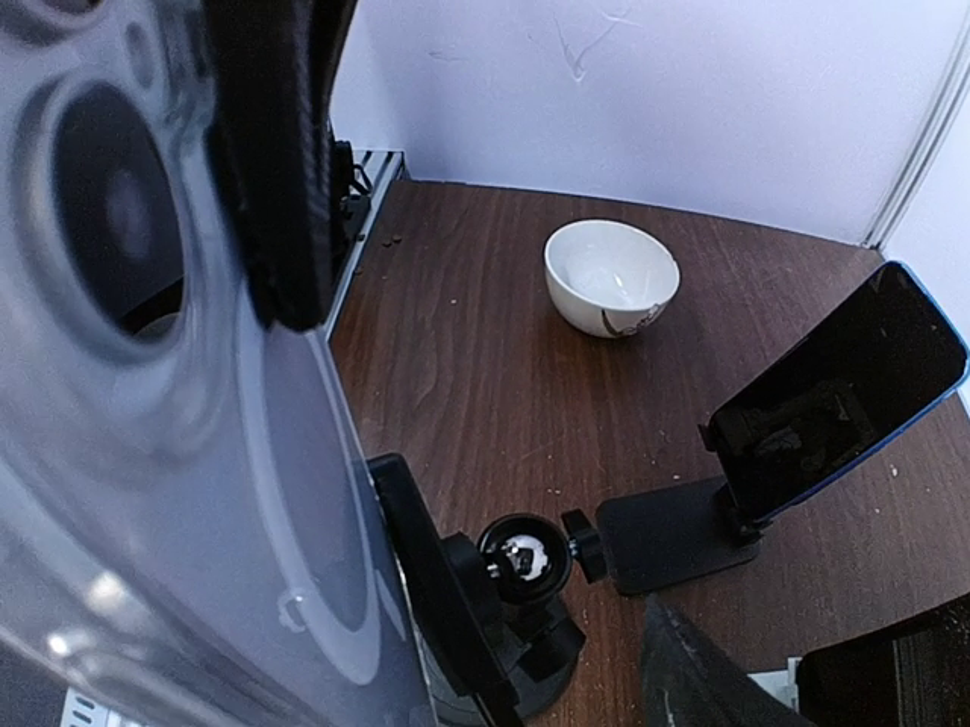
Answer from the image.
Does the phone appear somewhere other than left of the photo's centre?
yes
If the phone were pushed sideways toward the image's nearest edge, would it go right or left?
right
